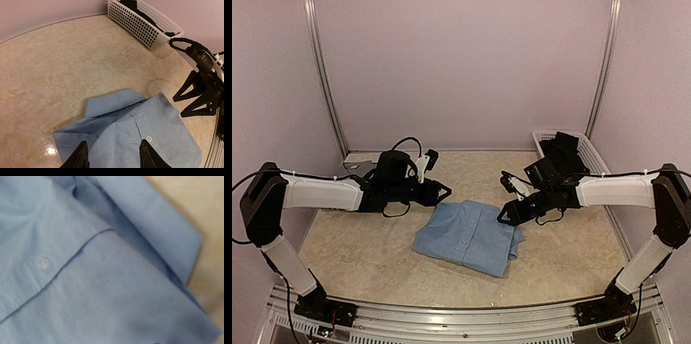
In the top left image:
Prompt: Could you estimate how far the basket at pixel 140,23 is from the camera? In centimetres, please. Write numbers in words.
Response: Forty-one centimetres

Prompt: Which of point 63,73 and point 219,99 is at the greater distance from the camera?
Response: Point 63,73

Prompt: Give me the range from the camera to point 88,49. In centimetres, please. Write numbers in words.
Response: Thirty-six centimetres

